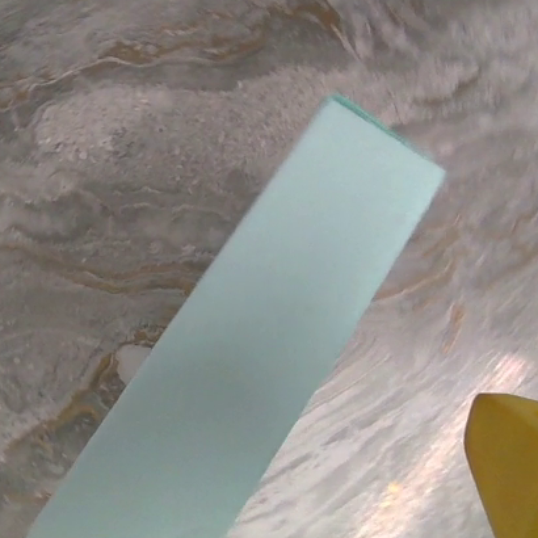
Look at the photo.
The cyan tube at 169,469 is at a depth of one hundred twenty-six millimetres.
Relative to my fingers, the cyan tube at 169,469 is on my left.
